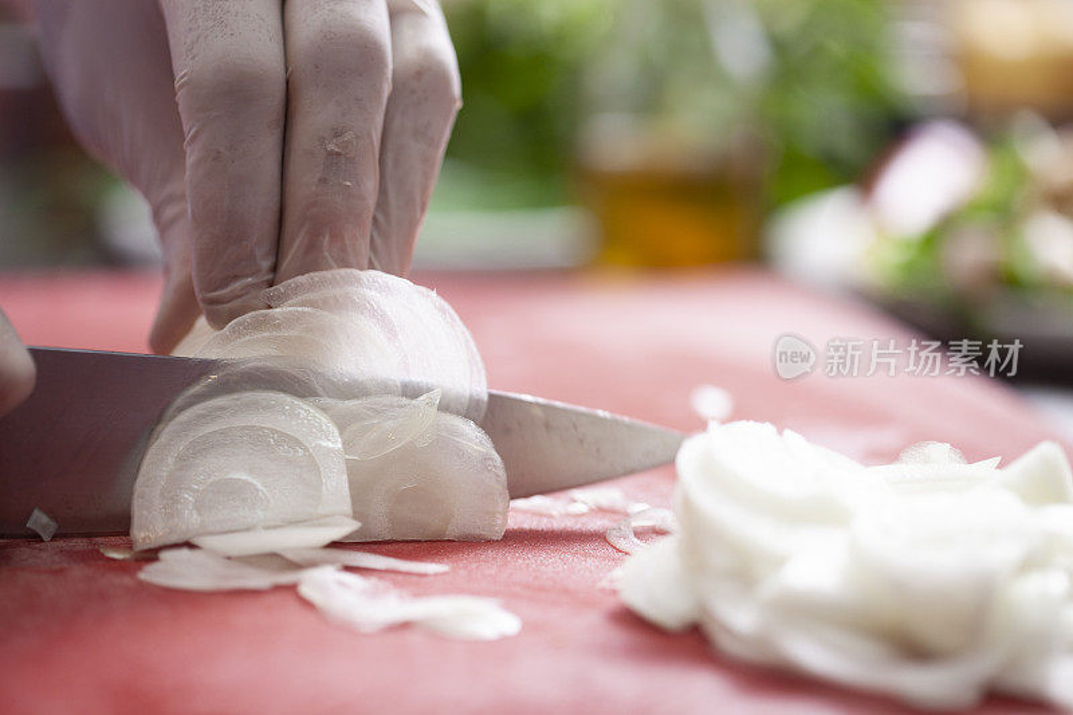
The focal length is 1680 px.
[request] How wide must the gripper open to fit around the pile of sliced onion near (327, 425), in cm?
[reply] 6.7 cm
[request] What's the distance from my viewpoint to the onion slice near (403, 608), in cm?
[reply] 27.8 cm
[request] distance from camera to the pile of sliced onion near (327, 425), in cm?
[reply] 30.6 cm
